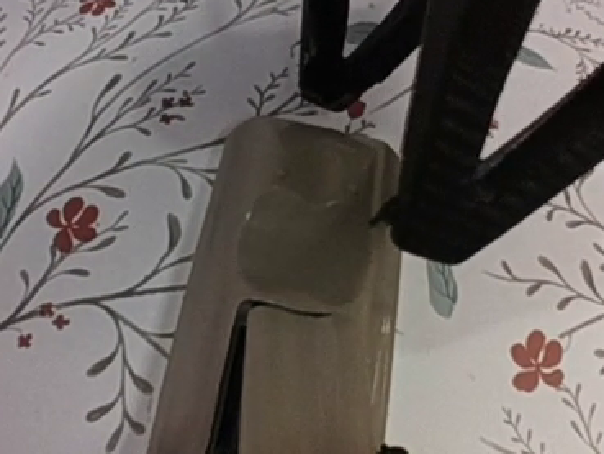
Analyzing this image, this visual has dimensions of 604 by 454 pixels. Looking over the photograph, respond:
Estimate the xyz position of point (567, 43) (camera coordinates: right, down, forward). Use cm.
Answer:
(11.2, -7.6, 20.9)

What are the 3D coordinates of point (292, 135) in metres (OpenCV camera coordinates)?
(-0.002, -0.023, 0.140)

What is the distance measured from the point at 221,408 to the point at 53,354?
0.051m

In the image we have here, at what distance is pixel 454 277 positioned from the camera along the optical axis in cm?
15.1

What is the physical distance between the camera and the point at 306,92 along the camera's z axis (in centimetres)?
15.6

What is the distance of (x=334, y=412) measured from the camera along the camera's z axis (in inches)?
3.81

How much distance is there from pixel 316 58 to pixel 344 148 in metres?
0.029

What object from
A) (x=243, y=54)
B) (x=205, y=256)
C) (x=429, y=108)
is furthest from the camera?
(x=243, y=54)

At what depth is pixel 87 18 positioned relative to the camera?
0.574 ft

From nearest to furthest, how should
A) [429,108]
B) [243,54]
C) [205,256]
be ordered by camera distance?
[429,108]
[205,256]
[243,54]

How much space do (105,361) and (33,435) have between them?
26 millimetres

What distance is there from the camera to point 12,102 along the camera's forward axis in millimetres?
155

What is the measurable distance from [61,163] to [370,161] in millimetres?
86

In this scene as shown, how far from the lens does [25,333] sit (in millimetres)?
126

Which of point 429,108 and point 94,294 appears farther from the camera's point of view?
point 94,294

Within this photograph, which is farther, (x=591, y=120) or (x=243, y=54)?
(x=243, y=54)

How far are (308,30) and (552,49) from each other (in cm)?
11.9

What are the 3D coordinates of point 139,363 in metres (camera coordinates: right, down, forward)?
(-0.039, 0.033, 0.128)

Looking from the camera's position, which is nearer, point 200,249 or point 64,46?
point 200,249

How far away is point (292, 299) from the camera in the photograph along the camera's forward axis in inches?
4.53

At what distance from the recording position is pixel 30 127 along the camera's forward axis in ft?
0.498

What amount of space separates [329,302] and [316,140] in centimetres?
4.5

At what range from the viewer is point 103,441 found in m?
0.118
